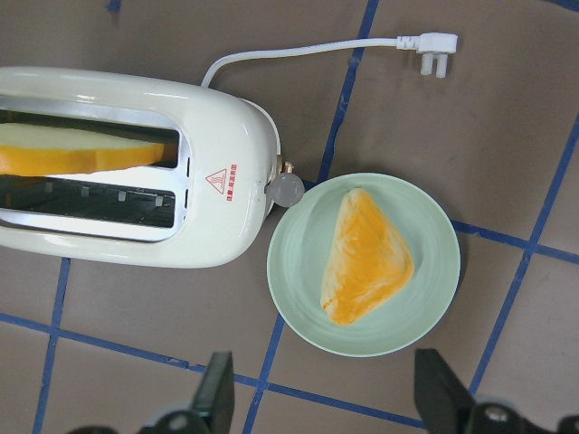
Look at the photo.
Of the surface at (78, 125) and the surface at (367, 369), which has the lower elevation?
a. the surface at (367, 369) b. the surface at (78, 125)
a
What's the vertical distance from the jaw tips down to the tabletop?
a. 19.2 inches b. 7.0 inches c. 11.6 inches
c
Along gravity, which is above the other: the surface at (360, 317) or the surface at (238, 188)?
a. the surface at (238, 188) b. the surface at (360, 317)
a
